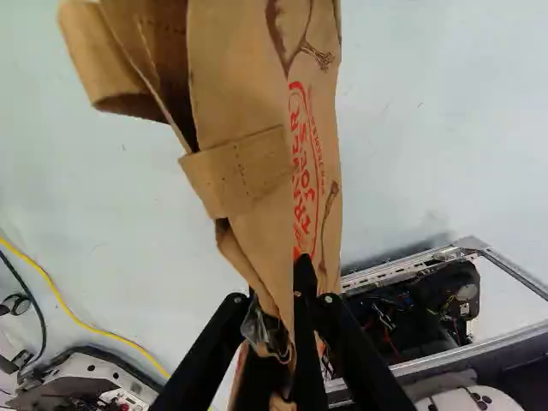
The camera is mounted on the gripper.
### Quick one: point column 61, row 192 or point column 502, row 298, which is farther out from the camera?
(A) point column 502, row 298
(B) point column 61, row 192
A

### Please tell me the depth of point column 497, row 312 as seen from the camera.
(A) 28 inches
(B) 53 inches
(C) 102 inches
(D) 15 inches
A

### Point column 456, row 329 is how far from the camera?
(A) 42 inches
(B) 24 inches
(C) 77 inches
(D) 13 inches
B

### What's the as-the-crow-flies distance from point column 456, row 329 to point column 401, row 256?
(A) 3 inches
(B) 10 inches
(C) 6 inches
B

### What is the distance between the camera and point column 401, row 256?
(A) 25 inches
(B) 15 inches
A

